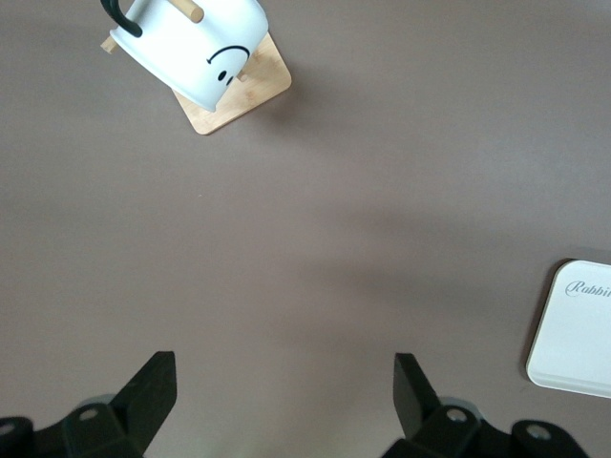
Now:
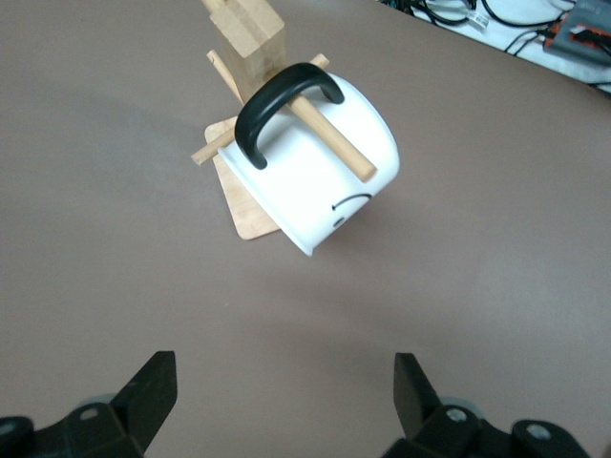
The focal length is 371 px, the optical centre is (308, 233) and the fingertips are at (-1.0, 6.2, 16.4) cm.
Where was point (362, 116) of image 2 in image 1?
out of view
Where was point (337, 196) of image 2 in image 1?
[209, 51]
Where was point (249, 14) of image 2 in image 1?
out of view
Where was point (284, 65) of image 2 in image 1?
out of view
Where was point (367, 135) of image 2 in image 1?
out of view
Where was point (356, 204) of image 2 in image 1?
[231, 57]
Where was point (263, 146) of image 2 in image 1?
[136, 17]
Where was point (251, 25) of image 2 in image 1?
out of view
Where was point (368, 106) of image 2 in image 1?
out of view
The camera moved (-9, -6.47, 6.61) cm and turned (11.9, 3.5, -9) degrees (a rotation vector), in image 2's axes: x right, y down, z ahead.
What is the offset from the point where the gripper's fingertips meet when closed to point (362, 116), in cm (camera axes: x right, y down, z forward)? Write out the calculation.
Match in image 1: out of view, so can't triangulate
Depth ≈ 21.1 cm
Right of the camera = (x − centre x) × depth ÷ focal length = (362 − 308) × 21.1 ÷ 371 = 3.1 cm
Down from the camera = (y − centre y) × depth ÷ focal length = (116 − 233) × 21.1 ÷ 371 = -6.7 cm
From the fingertips = (right, down, depth) − fingertips = (3.1, -6.7, 21.1) − (-1.0, 6.2, 16.4) = (4.1, -12.9, 4.7) cm
Between the fingers? no
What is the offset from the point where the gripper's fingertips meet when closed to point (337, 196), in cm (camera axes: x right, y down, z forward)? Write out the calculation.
Match in image 1: (209, 51)
Lens distortion: small
With the camera's turn undone = (209, 51) rotated by (-11.9, -3.5, 9) degrees = (215, 123)
Disparity in x = 215 − 337 = -122 px
Pixels from centre = 215 − 308 = -93 px
Depth = (focal length × move right − pixels from centre × move ahead) ÷ disparity = (371 × (-9) − (-93) × 6.61) ÷ (-122) = (-3339 − (-614.73)) ÷ (-122) = -2724.27 ÷ (-122) = 22.3 cm
Right of the camera = (x − centre x) × depth ÷ focal length = (337 − 308) × 22.3 ÷ 371 = 1.7 cm
Down from the camera = (y − centre y) × depth ÷ focal length = (196 − 233) × 22.3 ÷ 371 = -2.2 cm
From the fingertips = (right, down, depth) − fingertips = (1.7, -2.2, 22.3) − (-1.0, 6.2, 16.4) = (2.7, -8.4, 5.9) cm
Between the fingers? no
